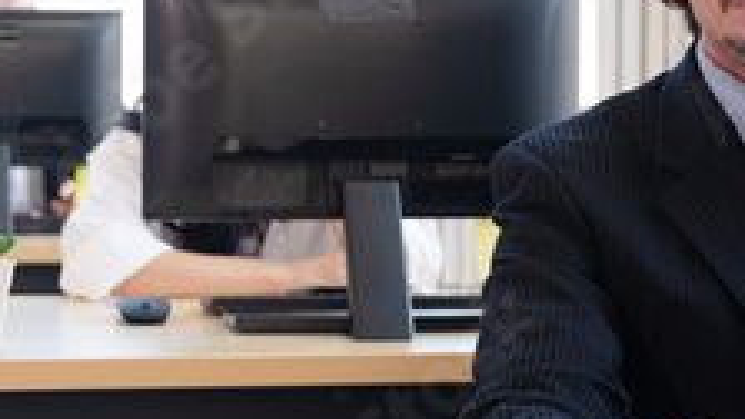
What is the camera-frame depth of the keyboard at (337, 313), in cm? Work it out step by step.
Opposite edges: (209, 310), (481, 310)
Actual size across the line of sight ~ 39.1 cm
Size in the image = 481 - 209 = 272 px
Focal length ~ 1650 px
Depth = focal length * actual size / size in the image = 1650 * 39.1 / 272 = 237.2 cm
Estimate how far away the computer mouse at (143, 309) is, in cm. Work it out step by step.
Opposite edges: (117, 309), (170, 309)
Actual size across the line of sight ~ 7.6 cm
Size in the image = 170 - 117 = 53 px
Depth = focal length * actual size / size in the image = 1650 * 7.6 / 53 = 236.6 cm
